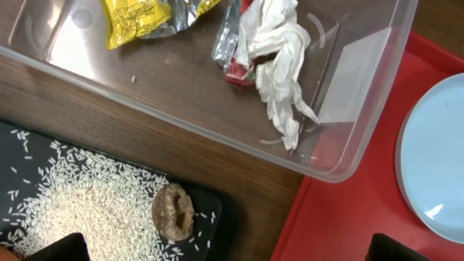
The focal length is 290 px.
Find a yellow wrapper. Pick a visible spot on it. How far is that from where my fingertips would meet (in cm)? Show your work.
Where the fingertips would meet: at (227, 248), depth ≈ 9.5 cm
Yellow wrapper: at (135, 11), depth ≈ 25.1 cm
Ahead = object depth − fingertip depth = 25.1 − 9.5 = 15.6 cm
Right of the fingertips ≈ -8.2 cm
Down from the fingertips ≈ -15.2 cm
Total distance = √(ahead² + right² + down²) = √(15.6² + (-8.2)² + (-15.2)²) = 23.3 cm
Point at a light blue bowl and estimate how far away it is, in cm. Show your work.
Location: (456, 139)
Edges: (455, 76), (455, 240)
Size in pixels = 240 − 76 = 164 px
Physical size ≈ 18.1 cm
Depth = focal length × physical size ÷ size in pixels = 290 × 18.1 ÷ 164 = 32.0 cm
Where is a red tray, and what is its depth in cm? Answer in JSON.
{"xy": [343, 211], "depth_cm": 30.7}
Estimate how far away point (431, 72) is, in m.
0.324
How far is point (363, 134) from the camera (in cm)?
20.5
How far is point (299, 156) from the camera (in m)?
0.292
